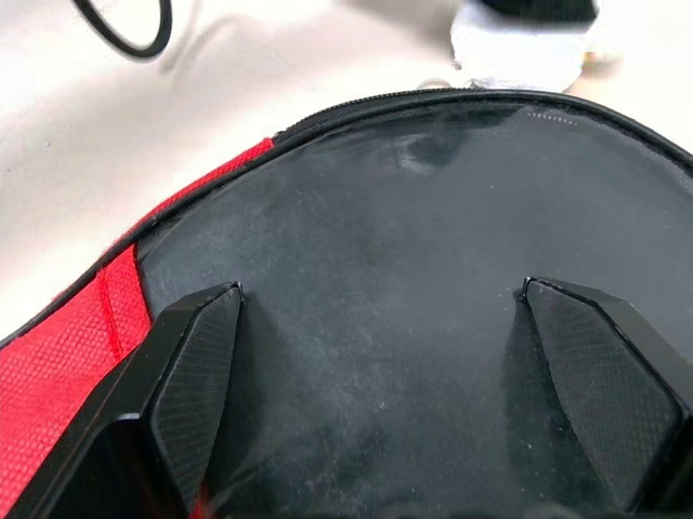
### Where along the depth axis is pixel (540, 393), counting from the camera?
approximately 0.092 metres

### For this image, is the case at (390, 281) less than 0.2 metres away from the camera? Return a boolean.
true

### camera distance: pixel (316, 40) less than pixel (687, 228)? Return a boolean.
false

